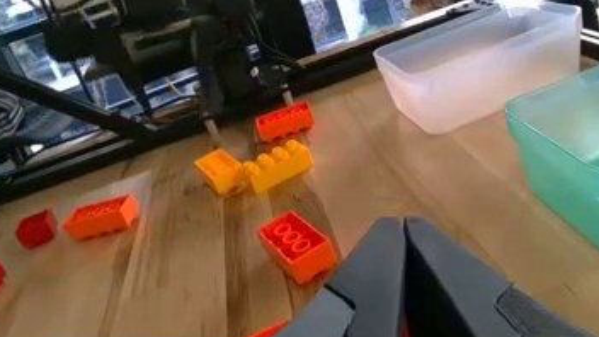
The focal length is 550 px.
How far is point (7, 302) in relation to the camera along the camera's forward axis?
514 millimetres

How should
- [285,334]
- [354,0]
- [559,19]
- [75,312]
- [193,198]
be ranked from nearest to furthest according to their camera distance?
[285,334] → [75,312] → [559,19] → [193,198] → [354,0]

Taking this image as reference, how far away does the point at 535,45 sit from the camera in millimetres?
494

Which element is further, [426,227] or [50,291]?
[50,291]

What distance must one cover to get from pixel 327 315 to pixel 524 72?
501 millimetres

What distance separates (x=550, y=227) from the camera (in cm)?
35.0

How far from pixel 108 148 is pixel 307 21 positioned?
52.6 cm

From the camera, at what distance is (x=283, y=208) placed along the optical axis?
0.496 metres

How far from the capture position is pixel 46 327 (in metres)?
0.455

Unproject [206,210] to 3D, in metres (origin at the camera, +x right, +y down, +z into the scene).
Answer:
(-0.087, 0.040, 0.544)

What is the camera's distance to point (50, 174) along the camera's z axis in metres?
0.760

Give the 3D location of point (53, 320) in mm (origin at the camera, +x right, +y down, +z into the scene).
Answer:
(-194, 120, 462)

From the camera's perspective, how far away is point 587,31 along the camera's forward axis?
588 mm

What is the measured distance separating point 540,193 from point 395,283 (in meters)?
0.336

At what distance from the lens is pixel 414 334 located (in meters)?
0.090

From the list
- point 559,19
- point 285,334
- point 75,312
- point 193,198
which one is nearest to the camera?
point 285,334

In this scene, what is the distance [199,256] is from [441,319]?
1.358 ft

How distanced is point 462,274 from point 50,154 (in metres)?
0.860

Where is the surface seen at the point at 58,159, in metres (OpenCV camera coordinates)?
(-0.332, -0.014, 0.801)

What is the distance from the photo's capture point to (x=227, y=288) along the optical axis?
0.419m

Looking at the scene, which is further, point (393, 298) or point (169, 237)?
point (169, 237)

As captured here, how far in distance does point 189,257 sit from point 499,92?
320 millimetres

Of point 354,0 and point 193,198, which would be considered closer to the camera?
point 193,198
